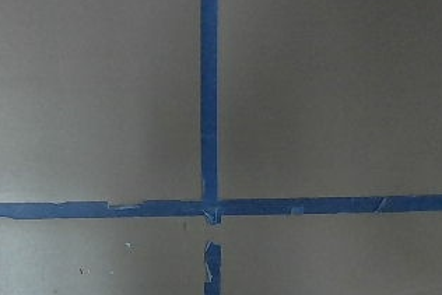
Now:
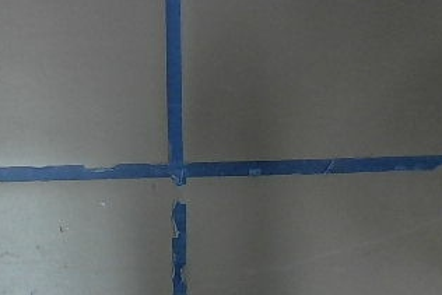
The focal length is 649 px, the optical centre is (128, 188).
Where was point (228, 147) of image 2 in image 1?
[268, 183]
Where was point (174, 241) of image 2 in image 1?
[206, 286]
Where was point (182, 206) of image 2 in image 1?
[216, 247]
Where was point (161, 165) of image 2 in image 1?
[193, 202]
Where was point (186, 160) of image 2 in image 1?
[221, 196]
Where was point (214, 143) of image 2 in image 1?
[253, 178]
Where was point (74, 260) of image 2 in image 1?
out of view
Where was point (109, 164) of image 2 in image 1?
[136, 200]
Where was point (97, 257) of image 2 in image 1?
out of view
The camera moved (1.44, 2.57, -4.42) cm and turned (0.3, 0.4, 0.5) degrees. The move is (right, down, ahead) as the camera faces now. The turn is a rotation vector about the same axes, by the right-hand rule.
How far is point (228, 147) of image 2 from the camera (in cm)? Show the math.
In image 1: (268, 183)
Lens distortion: small
Without the rotation = (268, 183) rotated by (-0.3, -0.4, -0.5) degrees = (263, 185)
Shift in y = 185 - 147 = 38 px
Pixels from centre = 185 - 188 = -3 px
Depth = (focal length · move down - pixels from centre · move ahead) / shift = (649 · 2.57 - (-3) · (-4.42)) / 38 = (1667.93 - 13.26) / 38 = 1654.67 / 38 = 43.5 cm
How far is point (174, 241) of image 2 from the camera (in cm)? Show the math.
In image 1: (206, 286)
Lens distortion: small
Without the rotation = (206, 286) rotated by (-0.3, -0.4, -0.5) degrees = (202, 289)
Shift in y = 289 - 241 = 48 px
Pixels from centre = 289 - 188 = 101 px
Depth = (focal length · move down - pixels from centre · move ahead) / shift = (649 · 2.57 - 101 · (-4.42)) / 48 = (1667.93 - (-446.42)) / 48 = 2114.35 / 48 = 44.0 cm
